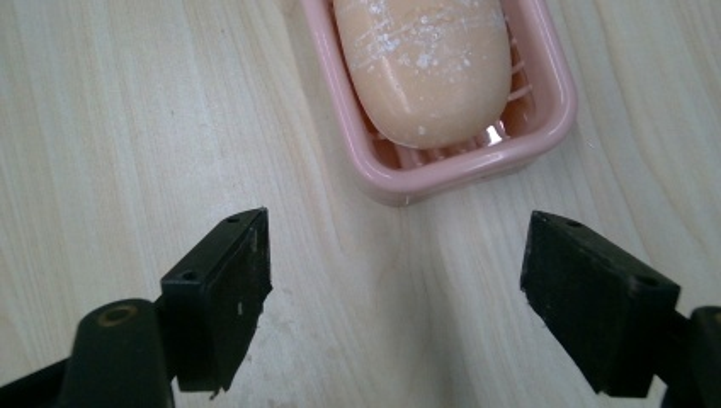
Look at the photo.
Please verify whether the lens is less than 8 cm from the surface at <480, 209>. (yes/no)
no
Quick one: depth of the surface at <427, 72>? Roughly is fine.
approximately 12 cm
From the camera, how far is the pink soap dish at <442, 175>? Roughly is fine.
approximately 13 cm
What's the z-distance of the surface at <250, 33> from the camera? Roughly is fine.
approximately 17 cm
For this photo, is the surface at <58, 335> or the surface at <516, 28> closer to the camera?
the surface at <516, 28>
How far does the pink soap dish at <442, 175> sit from the surface at <516, 28>? Roughly is fine.
approximately 7 cm
